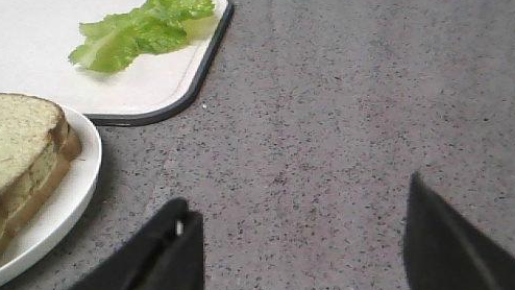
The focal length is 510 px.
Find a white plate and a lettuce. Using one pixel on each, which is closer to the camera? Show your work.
White plate: at (54, 220), depth ≈ 31.6 cm
Lettuce: at (151, 29), depth ≈ 49.0 cm
Depths: 31.6 < 49.0
Closer to the camera: white plate
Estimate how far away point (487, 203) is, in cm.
32.3
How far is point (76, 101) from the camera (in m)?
0.424
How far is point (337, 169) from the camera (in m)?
0.354
